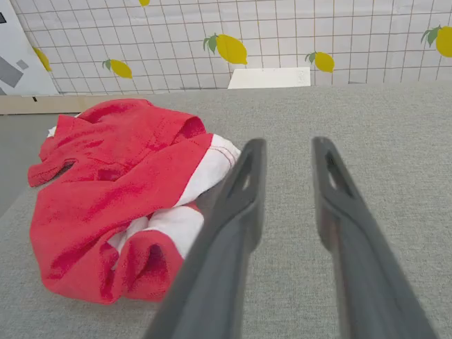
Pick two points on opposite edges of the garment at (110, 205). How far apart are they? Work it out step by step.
True size ≈ 16.4 cm
Edge pixels: (64, 295), (162, 108)
Size in the image = √((162 − 64)² + (295 − 108)²) = 211 px
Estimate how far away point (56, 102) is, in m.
1.130
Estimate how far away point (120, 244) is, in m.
0.231
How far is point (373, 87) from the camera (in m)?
0.448
